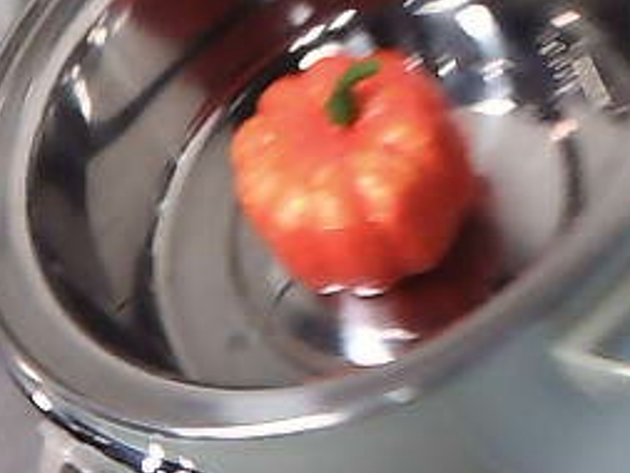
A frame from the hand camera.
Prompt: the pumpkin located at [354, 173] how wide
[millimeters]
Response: Close to 74 millimeters.

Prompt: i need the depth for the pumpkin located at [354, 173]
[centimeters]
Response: I'd say 34.8 centimeters.

